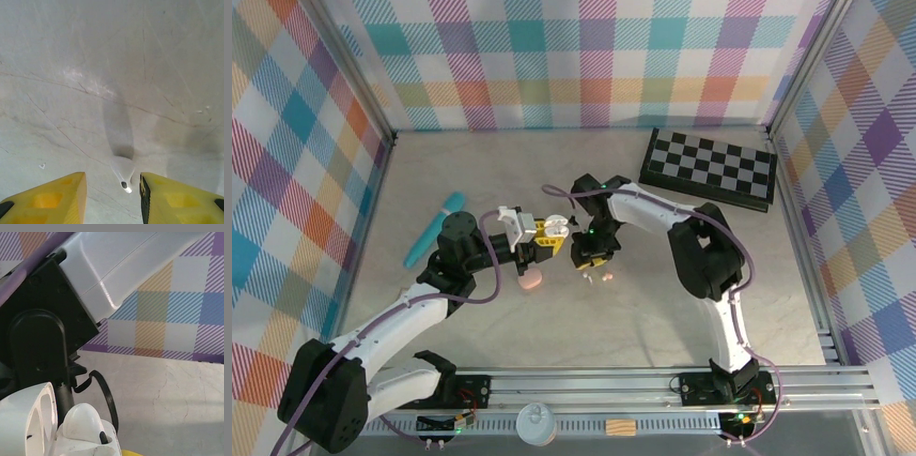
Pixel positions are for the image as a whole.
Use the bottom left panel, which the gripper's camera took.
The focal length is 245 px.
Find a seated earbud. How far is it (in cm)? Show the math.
Position in the image: (83, 421)
Edges: (64, 418), (102, 425)
Span in the image = sqrt((102 - 64)^2 + (425 - 418)^2) = 39 px
Actual span: about 1.3 cm
Depth = focal length * actual span / span in the image = 245 * 1.3 / 39 = 8.2 cm
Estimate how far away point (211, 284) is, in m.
0.627
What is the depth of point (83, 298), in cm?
15.1
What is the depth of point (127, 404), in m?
0.514
